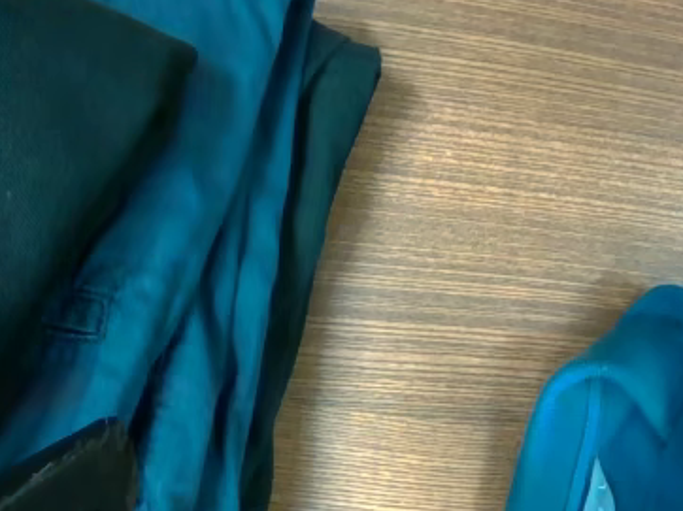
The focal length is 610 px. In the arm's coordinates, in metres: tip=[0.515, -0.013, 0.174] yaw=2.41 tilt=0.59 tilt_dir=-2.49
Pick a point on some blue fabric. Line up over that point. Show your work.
Blue fabric: pixel (642, 410)
Spot straight below the gripper: (382, 356)
Gap right in the image ≈ 0.106 m
Gap up in the image ≈ -0.021 m
Image right, in the arm's axes = (cos(yaw), sin(yaw)) = (cos(2.41), sin(2.41)) = (-0.744, 0.668)
Image up, in the arm's axes = (-sin(yaw), cos(yaw)) = (-0.668, -0.744)
Move = gap right × image right + gap up × image up = 0.106 × (-0.744, 0.668) + (-0.021) × (-0.668, -0.744) = (-0.065, 0.086) m
Goal = tip + move = (0.515, -0.013) + (-0.065, 0.086) = (0.450, 0.073) m
Length of the move = √((-0.065)² + 0.086²) = 0.108 m
Lined up before moving (within 0.02 m)? 0.108 ≥ 0.02, so no
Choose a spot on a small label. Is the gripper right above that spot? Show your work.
Small label: pixel (599, 498)
Spot straight below the gripper: (382, 356)
Gap right in the image ≈ 0.093 m
Gap up in the image ≈ -0.060 m
Image right, in the arm's axes = (cos(yaw), sin(yaw)) = (cos(2.41), sin(2.41)) = (-0.744, 0.668)
Image up, in the arm's axes = (-sin(yaw), cos(yaw)) = (-0.668, -0.744)
Move = gap right × image right + gap up × image up = 0.093 × (-0.744, 0.668) + (-0.060) × (-0.668, -0.744) = (-0.029, 0.107) m
Goal = tip + move = (0.515, -0.013) + (-0.029, 0.107) = (0.486, 0.094) m
Length of the move = √((-0.029)² + 0.107²) = 0.111 m
Lined up (within 0.02 m)? 0.111 ≥ 0.02, so no
